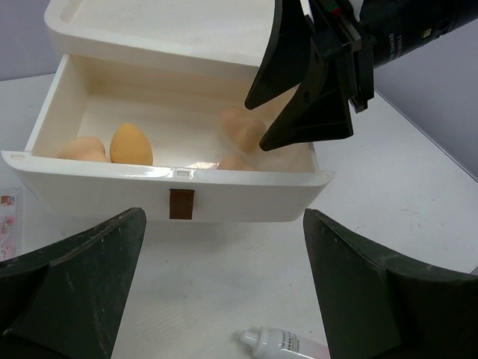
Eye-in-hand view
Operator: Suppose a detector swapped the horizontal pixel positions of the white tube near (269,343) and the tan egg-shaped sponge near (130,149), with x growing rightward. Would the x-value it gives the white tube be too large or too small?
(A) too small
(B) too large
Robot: A
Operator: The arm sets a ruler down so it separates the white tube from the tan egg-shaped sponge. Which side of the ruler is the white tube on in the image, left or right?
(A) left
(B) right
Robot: B
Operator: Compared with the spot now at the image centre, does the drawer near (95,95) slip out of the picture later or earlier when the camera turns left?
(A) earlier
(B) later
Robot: B
